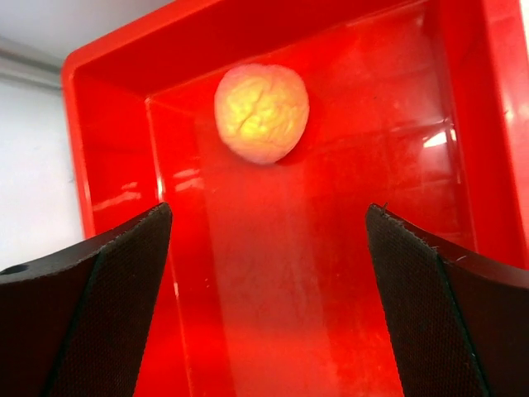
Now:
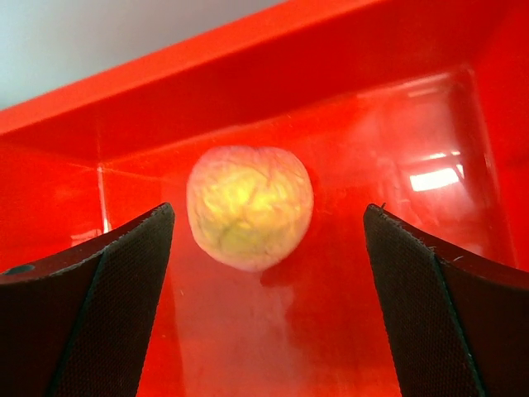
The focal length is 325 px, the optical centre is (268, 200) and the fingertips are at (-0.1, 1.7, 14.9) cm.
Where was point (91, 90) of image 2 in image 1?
[144, 26]
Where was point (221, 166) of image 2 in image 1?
[239, 77]
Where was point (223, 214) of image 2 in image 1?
[241, 110]
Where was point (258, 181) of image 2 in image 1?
[264, 85]
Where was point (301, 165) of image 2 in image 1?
[298, 77]
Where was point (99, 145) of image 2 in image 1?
[148, 79]
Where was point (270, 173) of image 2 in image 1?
[273, 80]
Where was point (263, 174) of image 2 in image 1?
[268, 81]
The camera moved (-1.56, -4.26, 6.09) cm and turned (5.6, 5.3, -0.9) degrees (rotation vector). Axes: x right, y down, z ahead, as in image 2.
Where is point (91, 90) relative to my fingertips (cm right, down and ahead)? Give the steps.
Match in image 1: (144, 26)
Lens distortion: small
Corrected for the turn = (144, 26) rotated by (-5.6, -5.3, 0.9) degrees = (118, 57)
Parallax in y = 57 − 90 = -33 px
Pixels from centre = 57 − 200 = -143 px
Depth = (focal length × move down − pixels from centre × move ahead) ÷ parallax = (325 × (-4.26) − (-143) × 6.09) ÷ (-33) = (-1384.5 − (-870.87)) ÷ (-33) = -513.63 ÷ (-33) = 15.6 cm
Right of the camera = (x − centre x) × depth ÷ focal length = (91 − 268) × 15.6 ÷ 325 = -8.5 cm
Down from the camera = (y − centre y) × depth ÷ focal length = (90 − 200) × 15.6 ÷ 325 = -5.3 cm
From the fingertips = (right, down, depth) − fingertips = (-8.5, -5.3, 15.6) − (-0.1, 1.7, 14.9) = (-8.4, -7.0, 0.7) cm
Would closing now pinch that exact spot? no
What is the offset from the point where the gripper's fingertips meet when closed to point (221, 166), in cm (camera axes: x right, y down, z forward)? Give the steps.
Match in image 1: (239, 77)
Lens distortion: small
Corrected for the turn = (239, 77) rotated by (-5.6, -5.3, 0.9) degrees = (211, 110)
Parallax in y = 110 − 166 = -56 px
Pixels from centre = 110 − 200 = -90 px
Depth = (focal length × move down − pixels from centre × move ahead) ÷ parallax = (325 × (-4.26) − (-90) × 6.09) ÷ (-56) = (-1384.5 − (-548.1)) ÷ (-56) = -836.4 ÷ (-56) = 14.9 cm
Right of the camera = (x − centre x) × depth ÷ focal length = (221 − 268) × 14.9 ÷ 325 = -2.2 cm
Down from the camera = (y − centre y) × depth ÷ focal length = (166 − 200) × 14.9 ÷ 325 = -1.6 cm
From the fingertips = (right, down, depth) − fingertips = (-2.2, -1.6, 14.9) − (-0.1, 1.7, 14.9) = (-2.1, -3.3, 0.0) cm
Would closing now pinch that exact spot? no
